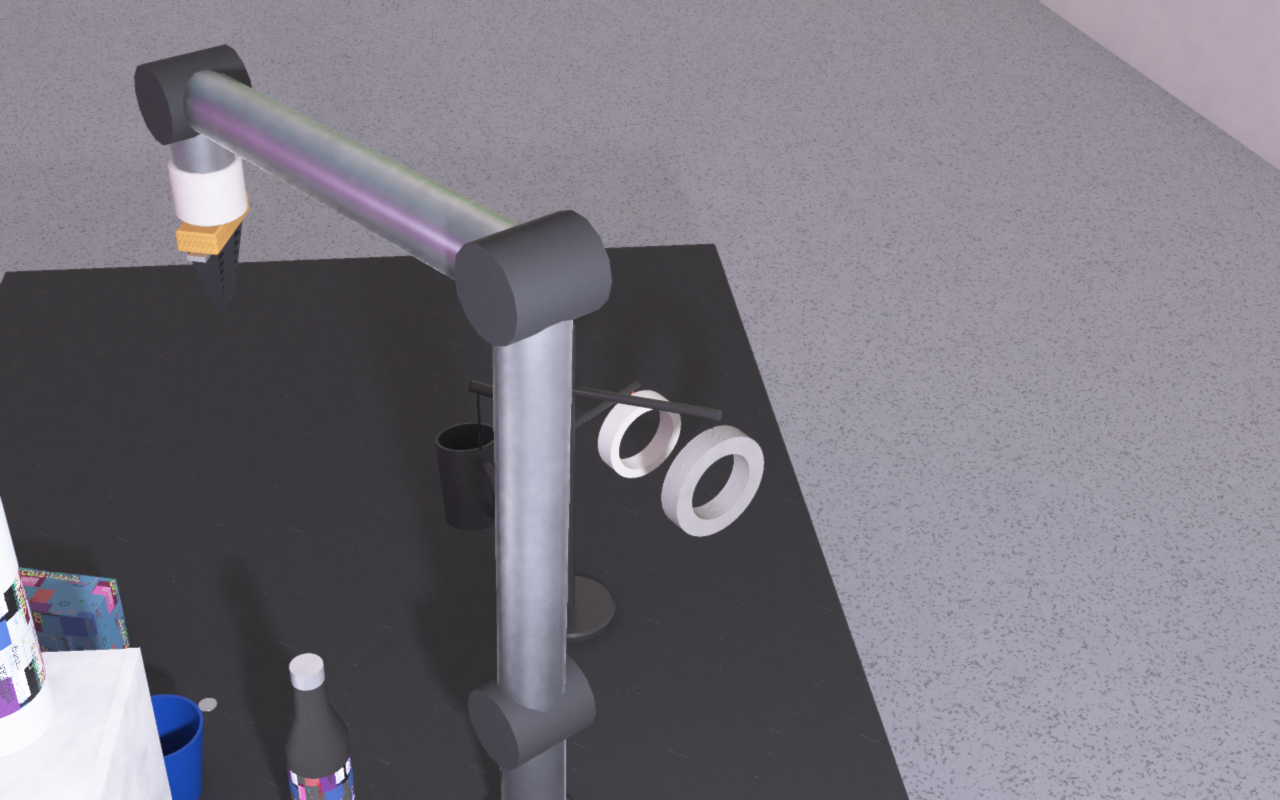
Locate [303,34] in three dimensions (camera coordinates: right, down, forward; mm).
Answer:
(-1138, -1236, 5238)

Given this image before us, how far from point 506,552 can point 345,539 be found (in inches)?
27.10

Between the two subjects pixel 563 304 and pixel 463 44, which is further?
pixel 463 44

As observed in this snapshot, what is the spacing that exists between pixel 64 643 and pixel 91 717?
1.316ft

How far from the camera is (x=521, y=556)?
1266 mm

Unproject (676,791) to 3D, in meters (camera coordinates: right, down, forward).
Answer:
(0.037, 0.402, 1.589)

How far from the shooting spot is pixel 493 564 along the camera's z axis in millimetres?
1878

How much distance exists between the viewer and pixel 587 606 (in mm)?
1799

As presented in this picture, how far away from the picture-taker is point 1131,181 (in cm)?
445.3

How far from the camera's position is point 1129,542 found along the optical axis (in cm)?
308.8

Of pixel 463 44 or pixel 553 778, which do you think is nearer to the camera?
pixel 553 778

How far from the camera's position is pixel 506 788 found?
56.81 inches

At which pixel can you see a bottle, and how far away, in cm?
[316, 738], 142.4 cm

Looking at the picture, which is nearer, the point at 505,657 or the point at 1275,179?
the point at 505,657

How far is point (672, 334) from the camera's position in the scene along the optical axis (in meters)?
2.327

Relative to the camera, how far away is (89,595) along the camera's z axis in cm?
167.0

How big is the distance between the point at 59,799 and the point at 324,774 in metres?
0.274

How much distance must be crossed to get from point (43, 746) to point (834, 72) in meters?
4.193
